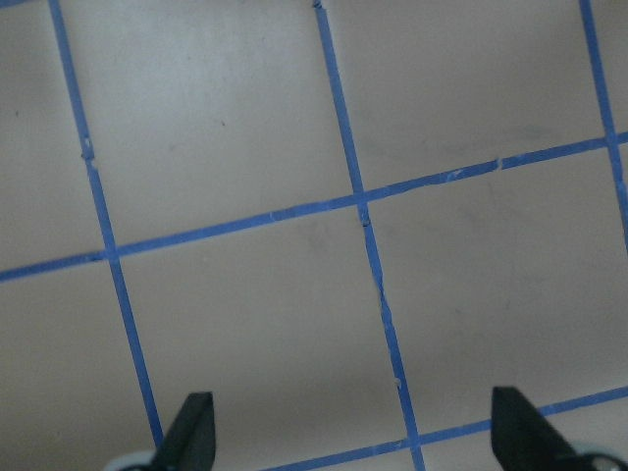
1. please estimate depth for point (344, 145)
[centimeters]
about 42.8 centimeters
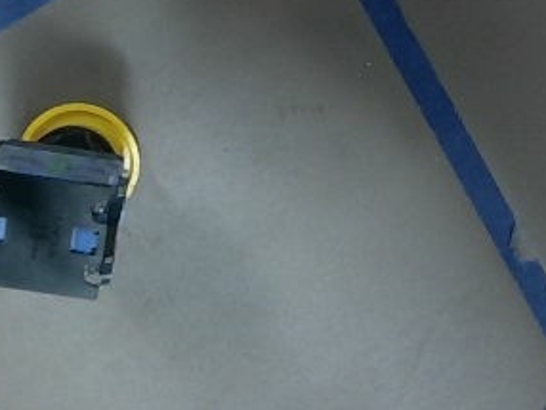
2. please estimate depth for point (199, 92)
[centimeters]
about 28.1 centimeters
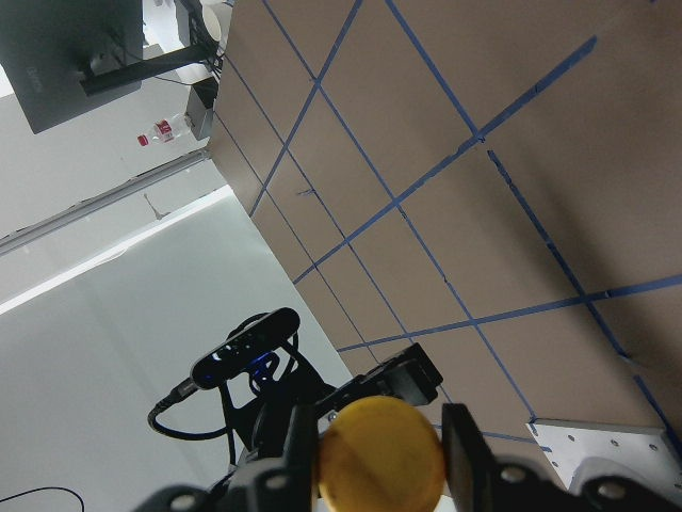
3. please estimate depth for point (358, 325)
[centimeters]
about 123.8 centimeters
